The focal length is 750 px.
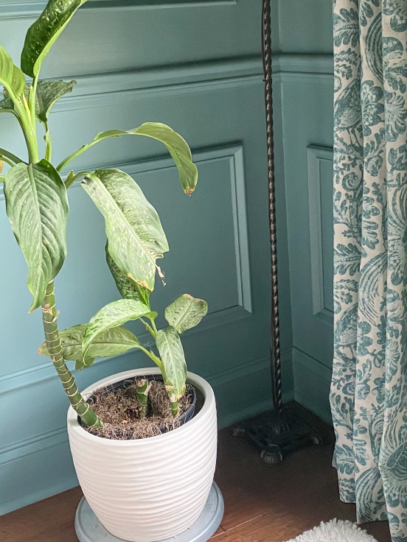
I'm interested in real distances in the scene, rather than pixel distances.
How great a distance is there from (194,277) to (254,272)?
19 cm

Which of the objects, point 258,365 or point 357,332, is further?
point 258,365

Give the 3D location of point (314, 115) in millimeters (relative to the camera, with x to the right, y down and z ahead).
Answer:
(294, -411, 1955)

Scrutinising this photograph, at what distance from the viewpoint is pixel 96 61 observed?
1769mm

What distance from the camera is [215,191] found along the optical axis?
6.61 feet

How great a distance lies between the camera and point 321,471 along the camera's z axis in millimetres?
1983

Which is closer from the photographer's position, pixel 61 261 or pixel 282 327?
pixel 61 261

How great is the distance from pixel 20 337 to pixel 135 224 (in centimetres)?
62

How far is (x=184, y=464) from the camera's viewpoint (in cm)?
163

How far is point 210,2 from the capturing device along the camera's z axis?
1.88 m

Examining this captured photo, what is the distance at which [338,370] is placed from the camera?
5.88 feet

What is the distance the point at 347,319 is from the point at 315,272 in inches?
15.3

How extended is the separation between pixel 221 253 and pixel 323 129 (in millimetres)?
439

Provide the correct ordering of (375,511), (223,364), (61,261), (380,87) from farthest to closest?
(223,364), (375,511), (380,87), (61,261)

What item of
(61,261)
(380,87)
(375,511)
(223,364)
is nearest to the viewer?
(61,261)

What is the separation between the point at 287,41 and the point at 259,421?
107 cm

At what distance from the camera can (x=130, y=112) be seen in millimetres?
1840

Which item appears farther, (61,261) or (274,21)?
(274,21)

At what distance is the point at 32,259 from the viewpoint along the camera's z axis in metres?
1.21

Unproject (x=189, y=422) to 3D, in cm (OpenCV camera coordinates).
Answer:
(-3, 32, 163)

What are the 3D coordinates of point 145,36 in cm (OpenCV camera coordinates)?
(-14, -58, 181)

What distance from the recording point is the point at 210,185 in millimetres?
2002

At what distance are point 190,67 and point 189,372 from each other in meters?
0.77
